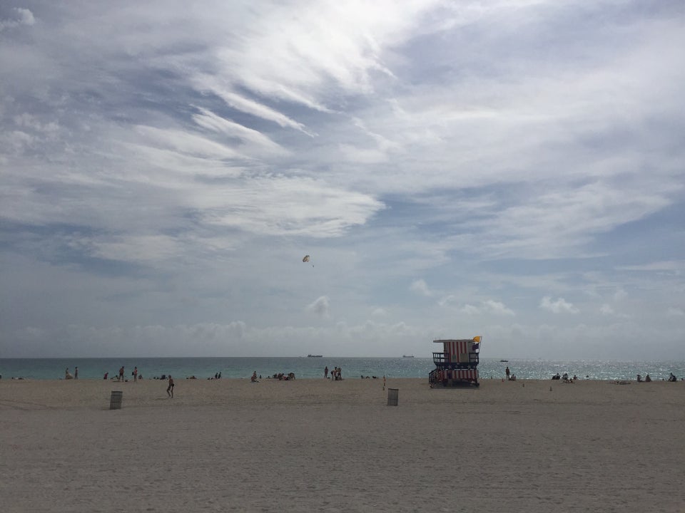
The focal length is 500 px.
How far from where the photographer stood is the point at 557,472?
11062 mm

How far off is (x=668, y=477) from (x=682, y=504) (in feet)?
6.59

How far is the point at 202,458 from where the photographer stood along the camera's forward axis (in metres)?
12.1

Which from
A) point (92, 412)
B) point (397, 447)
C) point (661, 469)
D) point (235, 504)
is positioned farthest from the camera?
point (92, 412)

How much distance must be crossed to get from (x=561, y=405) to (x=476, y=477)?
15.0m

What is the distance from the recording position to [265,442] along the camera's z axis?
556 inches

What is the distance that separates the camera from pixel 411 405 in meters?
23.2

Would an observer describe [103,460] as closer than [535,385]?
Yes

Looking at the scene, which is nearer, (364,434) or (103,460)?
(103,460)

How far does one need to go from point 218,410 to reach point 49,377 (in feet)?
232

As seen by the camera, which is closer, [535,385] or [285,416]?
[285,416]

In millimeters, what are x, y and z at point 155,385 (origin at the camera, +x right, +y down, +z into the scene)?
(-12871, 8900, 34531)

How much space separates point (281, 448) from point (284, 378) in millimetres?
31398

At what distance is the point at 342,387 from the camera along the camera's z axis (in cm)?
3366

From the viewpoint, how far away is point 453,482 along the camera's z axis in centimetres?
1019

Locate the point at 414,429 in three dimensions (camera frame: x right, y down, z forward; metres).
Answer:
(2.31, 5.60, 16.19)

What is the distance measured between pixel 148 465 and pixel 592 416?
651 inches

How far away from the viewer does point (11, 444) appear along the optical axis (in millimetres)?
13492

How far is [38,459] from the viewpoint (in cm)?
1191

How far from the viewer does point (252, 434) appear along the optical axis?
1520 centimetres

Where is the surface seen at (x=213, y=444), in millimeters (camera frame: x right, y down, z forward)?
(-3530, 5153, 13773)

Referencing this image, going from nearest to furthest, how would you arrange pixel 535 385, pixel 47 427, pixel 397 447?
1. pixel 397 447
2. pixel 47 427
3. pixel 535 385

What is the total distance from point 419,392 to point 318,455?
1817 cm
